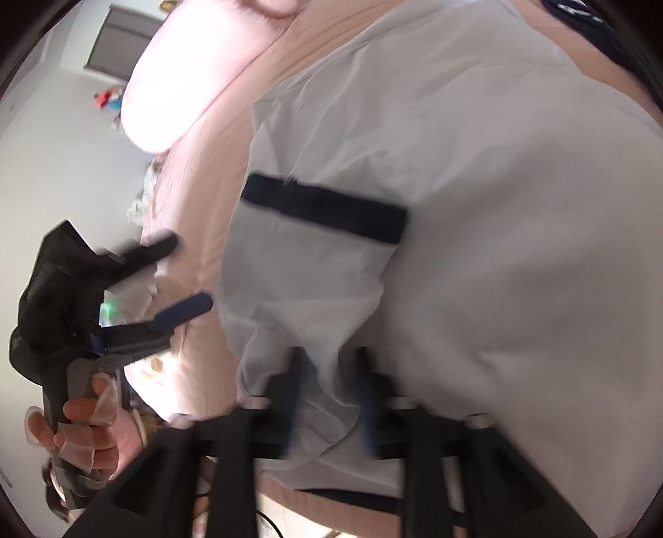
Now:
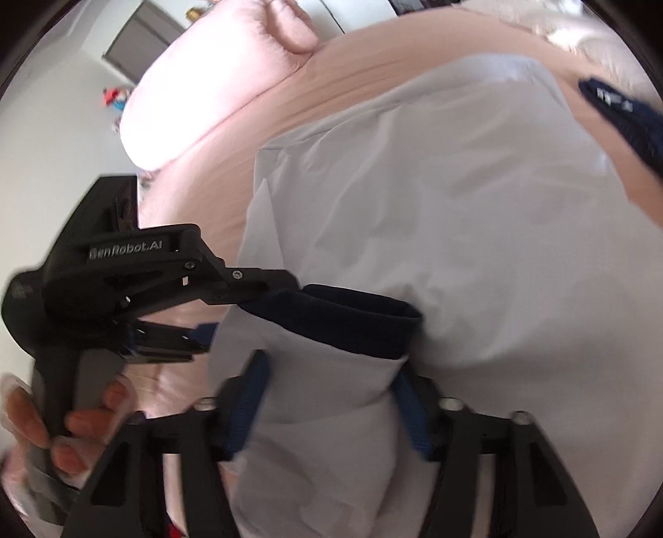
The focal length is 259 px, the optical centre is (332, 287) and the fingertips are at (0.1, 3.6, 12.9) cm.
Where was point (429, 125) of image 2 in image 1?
[392, 53]
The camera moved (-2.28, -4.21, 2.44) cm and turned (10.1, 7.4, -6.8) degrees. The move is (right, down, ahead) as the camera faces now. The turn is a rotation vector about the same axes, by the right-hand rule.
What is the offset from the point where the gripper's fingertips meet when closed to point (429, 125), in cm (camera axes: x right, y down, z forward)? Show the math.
In image 1: (392, 53)
Lens distortion: too large to triangulate
Estimated depth ≈ 17.2 cm
Right of the camera ≈ 8.0 cm
Down from the camera ≈ -13.4 cm
Offset = (right, down, depth) - fingertips = (8.0, -13.4, 17.2) - (0.1, 3.6, 12.9) = (7.9, -17.0, 4.3) cm
If I closed now, would that point be between the fingertips? no
